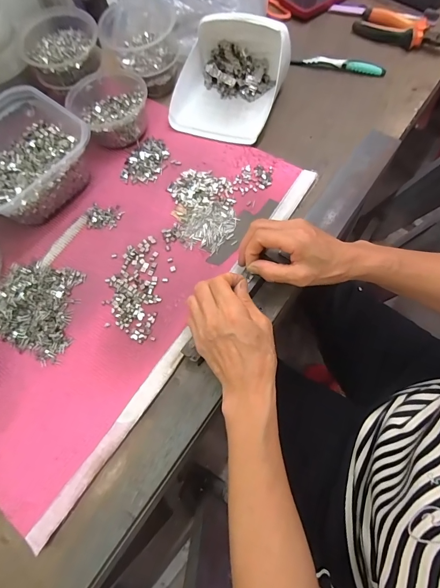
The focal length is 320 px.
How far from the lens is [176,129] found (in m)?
0.494

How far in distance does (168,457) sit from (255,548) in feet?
0.385

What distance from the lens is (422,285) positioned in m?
0.346

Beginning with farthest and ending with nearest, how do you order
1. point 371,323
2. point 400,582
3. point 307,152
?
point 371,323, point 307,152, point 400,582

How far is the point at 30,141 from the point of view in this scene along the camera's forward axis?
0.481 metres

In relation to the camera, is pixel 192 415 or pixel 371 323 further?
pixel 371 323

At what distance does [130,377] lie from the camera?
0.367 metres

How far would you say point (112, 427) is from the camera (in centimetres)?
34.9

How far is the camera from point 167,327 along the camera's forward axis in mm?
384

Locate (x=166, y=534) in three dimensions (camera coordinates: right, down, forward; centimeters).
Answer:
(-14.2, 64.2, 88.1)

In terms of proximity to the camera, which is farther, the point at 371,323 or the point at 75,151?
the point at 371,323

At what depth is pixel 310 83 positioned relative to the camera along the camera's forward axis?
20.73 inches

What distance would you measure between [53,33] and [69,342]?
18.45 inches

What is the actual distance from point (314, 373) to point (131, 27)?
95.7cm

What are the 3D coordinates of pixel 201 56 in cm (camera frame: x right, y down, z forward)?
(-3.0, -39.2, 52.6)

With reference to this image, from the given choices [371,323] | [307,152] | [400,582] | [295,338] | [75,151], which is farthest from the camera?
[295,338]

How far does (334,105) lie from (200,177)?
25.5 cm

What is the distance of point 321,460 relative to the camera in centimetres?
50.9

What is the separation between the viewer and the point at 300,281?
0.344m

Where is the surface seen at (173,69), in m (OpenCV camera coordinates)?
(-0.075, -0.363, 0.518)

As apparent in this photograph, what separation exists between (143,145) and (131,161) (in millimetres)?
31

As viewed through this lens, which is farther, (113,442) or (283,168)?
(283,168)

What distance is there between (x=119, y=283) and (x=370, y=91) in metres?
0.487
